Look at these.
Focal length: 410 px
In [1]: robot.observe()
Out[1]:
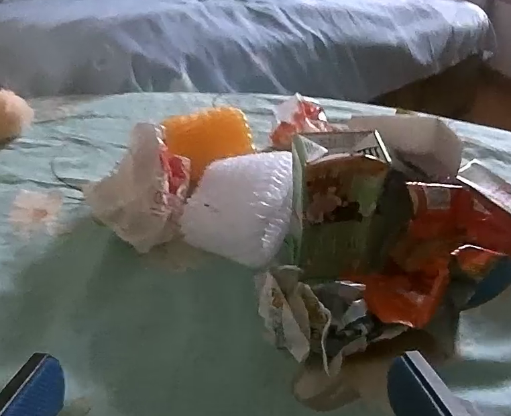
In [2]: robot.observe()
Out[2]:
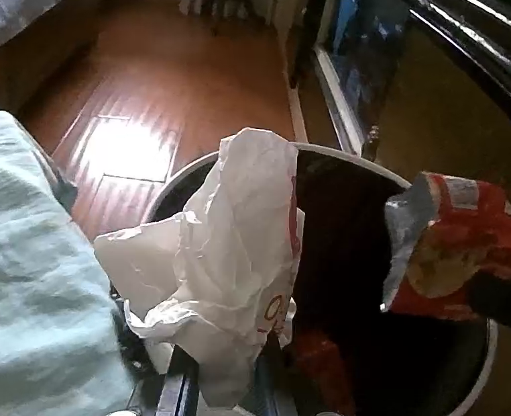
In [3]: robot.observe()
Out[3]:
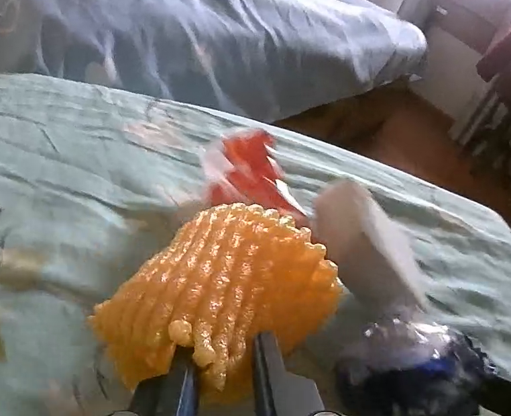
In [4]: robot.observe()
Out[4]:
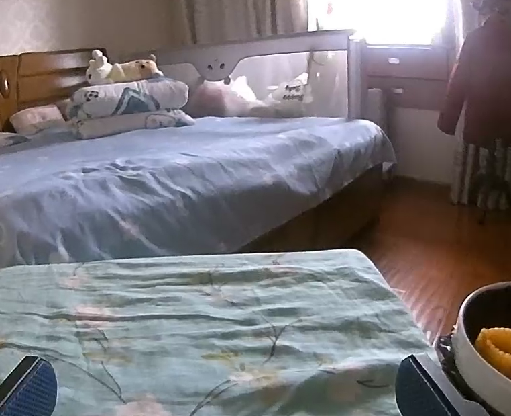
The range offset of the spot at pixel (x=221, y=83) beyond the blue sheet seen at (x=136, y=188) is 65.5 in.
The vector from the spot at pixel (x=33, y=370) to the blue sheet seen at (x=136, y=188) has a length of 28.2 in.
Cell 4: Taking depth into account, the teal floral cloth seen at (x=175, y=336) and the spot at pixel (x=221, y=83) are 88.4 in apart.
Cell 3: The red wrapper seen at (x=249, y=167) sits 8.8 in from the camera.
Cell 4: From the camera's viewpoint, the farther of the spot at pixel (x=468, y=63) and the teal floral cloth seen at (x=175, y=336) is the spot at pixel (x=468, y=63).
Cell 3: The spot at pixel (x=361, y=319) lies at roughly 8.8 in from the camera.
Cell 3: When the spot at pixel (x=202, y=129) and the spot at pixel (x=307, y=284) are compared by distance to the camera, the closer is the spot at pixel (x=307, y=284).
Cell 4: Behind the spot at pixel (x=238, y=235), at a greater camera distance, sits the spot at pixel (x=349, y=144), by 23.4 in.
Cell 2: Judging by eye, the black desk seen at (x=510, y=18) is 10.7 in from the camera.
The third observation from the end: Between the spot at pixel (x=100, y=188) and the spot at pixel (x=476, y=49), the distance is 35.4 in.
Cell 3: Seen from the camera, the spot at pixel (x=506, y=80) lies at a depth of 70.0 in.
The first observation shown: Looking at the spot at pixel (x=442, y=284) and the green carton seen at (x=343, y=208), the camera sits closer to the spot at pixel (x=442, y=284).
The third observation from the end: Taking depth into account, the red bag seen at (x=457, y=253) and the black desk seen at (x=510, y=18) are 9.6 in apart.
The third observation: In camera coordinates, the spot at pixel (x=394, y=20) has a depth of 55.3 in.
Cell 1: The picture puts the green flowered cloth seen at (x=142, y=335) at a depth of 8.2 in.
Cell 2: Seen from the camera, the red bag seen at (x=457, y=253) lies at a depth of 6.3 in.
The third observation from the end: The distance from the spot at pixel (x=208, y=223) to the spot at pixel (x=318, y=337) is 8.7 in.
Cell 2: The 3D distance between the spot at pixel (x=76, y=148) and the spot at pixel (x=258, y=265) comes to 44.7 in.
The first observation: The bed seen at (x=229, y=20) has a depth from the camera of 24.3 in.
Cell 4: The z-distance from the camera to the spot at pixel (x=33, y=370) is 3.5 in.
